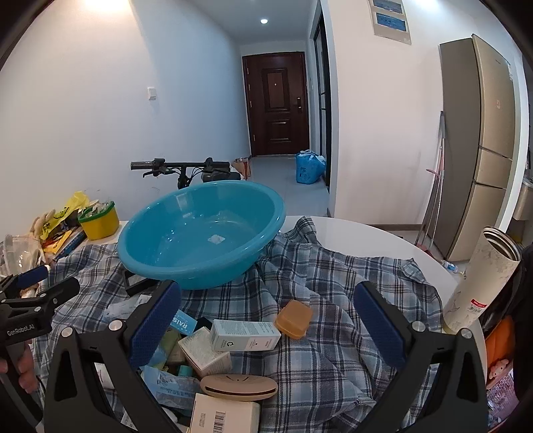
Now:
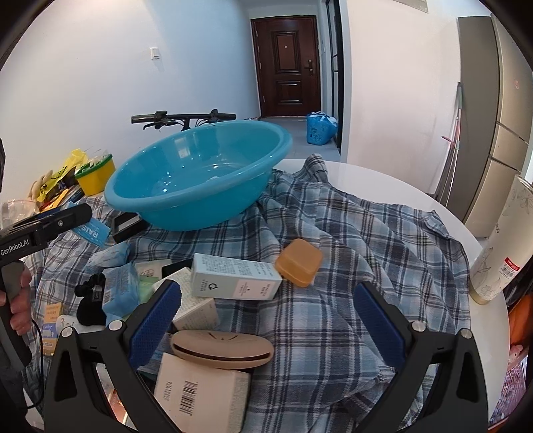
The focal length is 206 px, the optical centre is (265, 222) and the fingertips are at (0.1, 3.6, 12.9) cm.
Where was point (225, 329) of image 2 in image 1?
[238, 372]
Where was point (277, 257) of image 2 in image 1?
[276, 317]
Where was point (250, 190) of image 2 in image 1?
[252, 259]
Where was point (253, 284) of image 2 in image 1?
[259, 340]
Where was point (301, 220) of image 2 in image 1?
[294, 282]
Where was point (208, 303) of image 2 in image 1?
[225, 355]
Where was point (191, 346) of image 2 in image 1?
[217, 386]
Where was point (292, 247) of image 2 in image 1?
[288, 308]
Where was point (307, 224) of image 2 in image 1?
[299, 285]
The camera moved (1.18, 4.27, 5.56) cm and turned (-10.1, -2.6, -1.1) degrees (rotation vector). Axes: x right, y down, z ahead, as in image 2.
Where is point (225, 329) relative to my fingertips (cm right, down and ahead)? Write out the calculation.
Match in image 1: (238, 372)
Lens distortion: too large to triangulate
Estimated depth: about 18.4 cm
Right of the camera: about -4.0 cm
Down from the camera: about 10.8 cm
From the fingertips = (right, down, depth) - fingertips = (-4.0, 10.8, 18.4) - (0.1, 3.6, 12.9) = (-4.1, 7.2, 5.5) cm
Would the fingertips close on that exact spot? no
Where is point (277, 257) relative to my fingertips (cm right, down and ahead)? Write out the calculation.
Match in image 1: (276, 317)
Lens distortion: too large to triangulate
Estimated depth: about 20.6 cm
Right of the camera = (x - centre x) * depth / focal length = (277 - 265) * 20.6 / 206 = 1.2 cm
Down from the camera = (y - centre y) * depth / focal length = (257 - 222) * 20.6 / 206 = 3.5 cm
From the fingertips = (right, down, depth) - fingertips = (1.2, 3.5, 20.6) - (0.1, 3.6, 12.9) = (1.1, -0.1, 7.7) cm
Would the fingertips close on that exact spot? no
